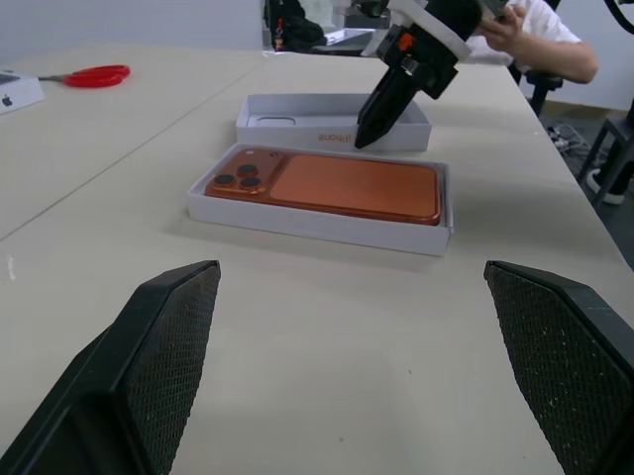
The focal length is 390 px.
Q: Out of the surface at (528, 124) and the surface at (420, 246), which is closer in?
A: the surface at (420, 246)
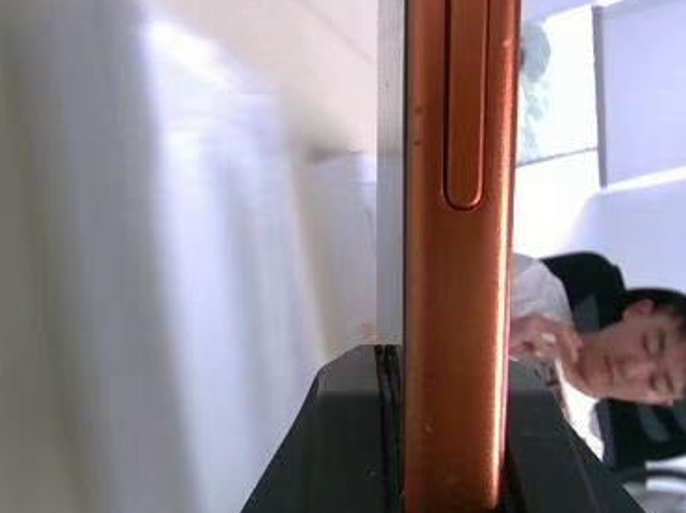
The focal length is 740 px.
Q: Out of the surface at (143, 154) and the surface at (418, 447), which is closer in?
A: the surface at (418, 447)
